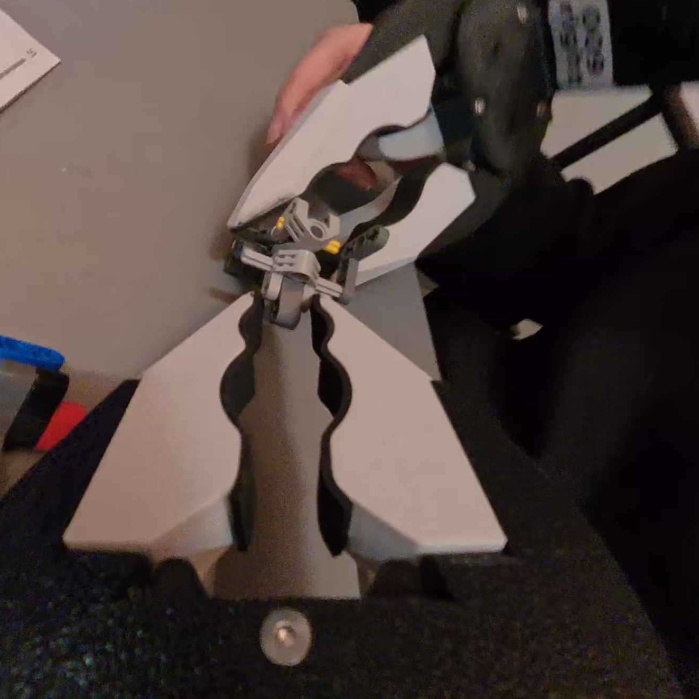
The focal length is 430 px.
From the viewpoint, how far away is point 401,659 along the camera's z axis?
0.050 meters

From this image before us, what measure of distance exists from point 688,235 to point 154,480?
13.12 inches

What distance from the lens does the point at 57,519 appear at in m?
0.061

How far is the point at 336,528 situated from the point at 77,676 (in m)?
0.042

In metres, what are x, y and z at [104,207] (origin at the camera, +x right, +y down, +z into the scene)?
(-0.092, -0.052, 0.145)

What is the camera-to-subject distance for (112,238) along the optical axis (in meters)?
0.144

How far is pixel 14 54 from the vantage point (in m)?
0.135

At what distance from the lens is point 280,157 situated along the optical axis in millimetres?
149

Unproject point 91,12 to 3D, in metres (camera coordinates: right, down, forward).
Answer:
(-0.113, -0.147, 0.169)

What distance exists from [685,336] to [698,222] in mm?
81

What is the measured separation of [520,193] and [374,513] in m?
0.307

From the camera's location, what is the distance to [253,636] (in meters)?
0.049

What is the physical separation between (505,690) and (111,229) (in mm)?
163

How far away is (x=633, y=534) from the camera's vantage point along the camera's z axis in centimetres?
24.0

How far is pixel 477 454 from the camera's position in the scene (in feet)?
0.273

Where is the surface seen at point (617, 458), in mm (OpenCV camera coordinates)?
(142, 60, 258)

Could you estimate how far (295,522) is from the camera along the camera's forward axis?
16.6 centimetres
